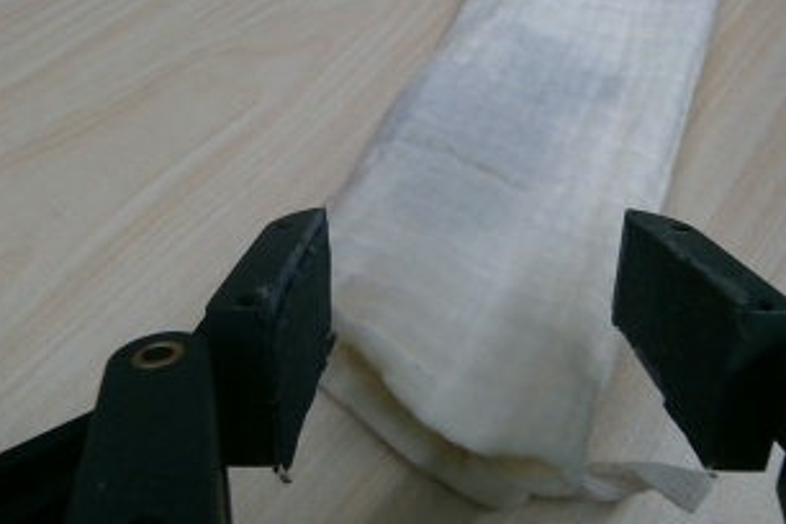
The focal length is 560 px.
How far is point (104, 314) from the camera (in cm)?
13.5
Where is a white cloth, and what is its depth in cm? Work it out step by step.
Position in the image: (527, 142)
Opposite edges: (337, 195), (655, 208)
Size in pixels = √((655 - 337)² + (208 - 195)²) = 318 px
Physical size ≈ 8.7 cm
Distance from the camera = focal length · physical size / size in pixels = 560 · 8.7 / 318 = 15.3 cm
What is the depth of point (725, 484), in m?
0.12
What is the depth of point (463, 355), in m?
0.13
